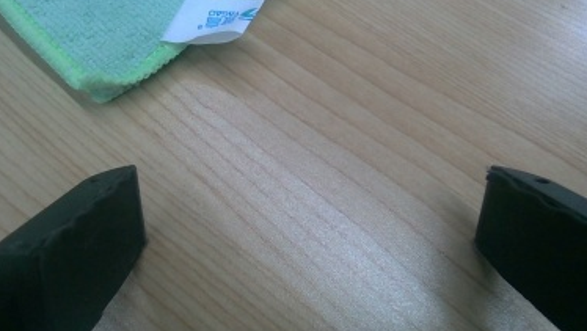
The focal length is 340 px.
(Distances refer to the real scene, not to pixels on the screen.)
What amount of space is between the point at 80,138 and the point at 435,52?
12.8cm

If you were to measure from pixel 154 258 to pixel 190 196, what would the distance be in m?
0.020

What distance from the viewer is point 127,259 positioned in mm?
76

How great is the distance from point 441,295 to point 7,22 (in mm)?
181

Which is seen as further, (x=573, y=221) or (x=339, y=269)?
(x=339, y=269)

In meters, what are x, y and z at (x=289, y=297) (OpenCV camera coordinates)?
(-0.001, 0.035, 0.091)

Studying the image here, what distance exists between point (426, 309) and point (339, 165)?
46mm

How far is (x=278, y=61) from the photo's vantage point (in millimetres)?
124

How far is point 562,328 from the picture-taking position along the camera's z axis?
68 millimetres

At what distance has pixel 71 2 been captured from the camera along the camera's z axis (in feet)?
0.413

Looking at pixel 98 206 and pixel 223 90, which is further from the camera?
pixel 223 90

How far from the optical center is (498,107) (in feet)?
0.388

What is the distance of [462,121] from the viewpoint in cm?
11.5

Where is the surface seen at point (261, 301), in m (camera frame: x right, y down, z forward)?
(-0.009, 0.036, 0.090)

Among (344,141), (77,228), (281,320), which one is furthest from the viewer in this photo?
(344,141)

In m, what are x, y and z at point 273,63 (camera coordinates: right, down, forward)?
(-0.007, -0.037, 0.123)

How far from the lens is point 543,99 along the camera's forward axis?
0.121 m

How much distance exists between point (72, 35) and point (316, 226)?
4.33 inches

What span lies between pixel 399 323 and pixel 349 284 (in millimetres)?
15

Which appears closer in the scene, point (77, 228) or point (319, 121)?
point (77, 228)

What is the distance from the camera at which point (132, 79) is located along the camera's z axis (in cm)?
11.2

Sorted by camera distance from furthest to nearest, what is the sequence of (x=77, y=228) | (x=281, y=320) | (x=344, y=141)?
(x=344, y=141)
(x=281, y=320)
(x=77, y=228)

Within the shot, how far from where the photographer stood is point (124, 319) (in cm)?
8.6
